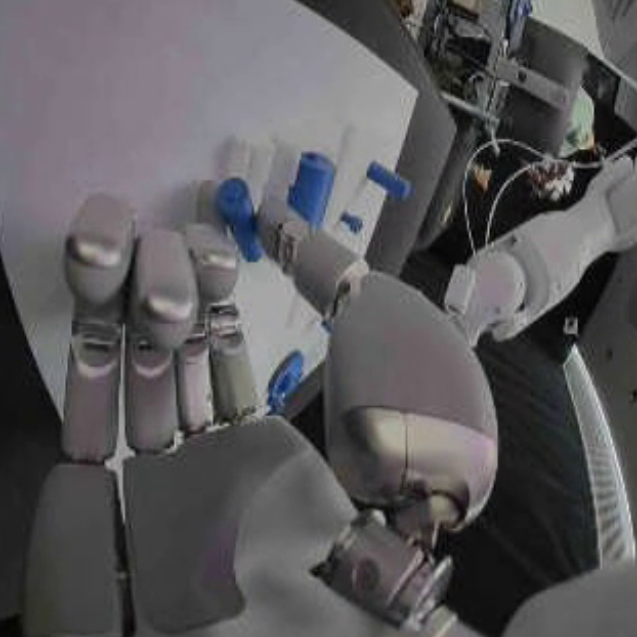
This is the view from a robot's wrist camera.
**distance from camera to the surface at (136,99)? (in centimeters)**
7.4

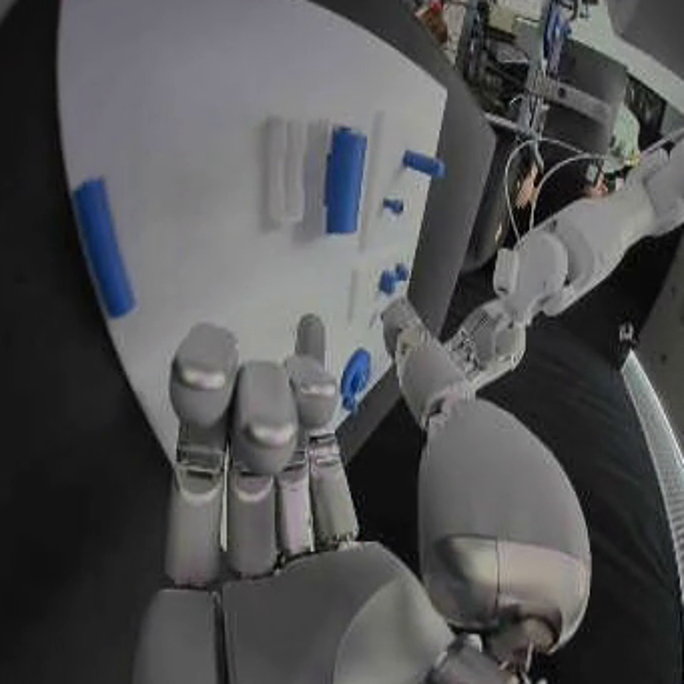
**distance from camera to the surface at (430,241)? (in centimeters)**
41.9

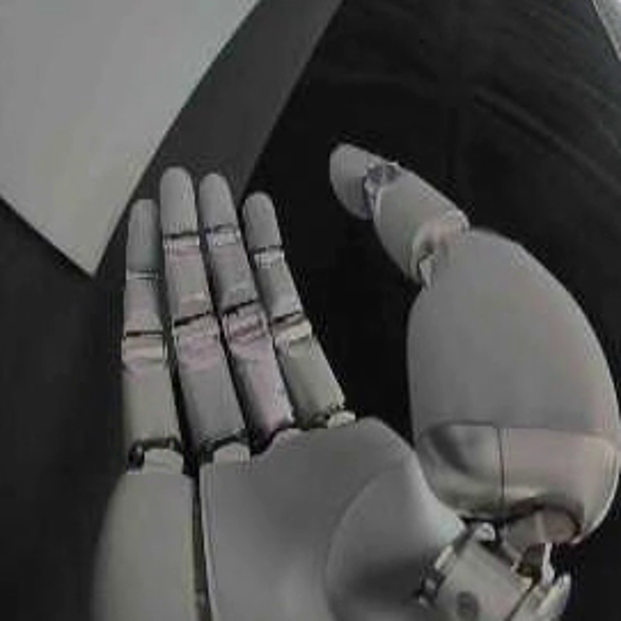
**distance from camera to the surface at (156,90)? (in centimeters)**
12.4

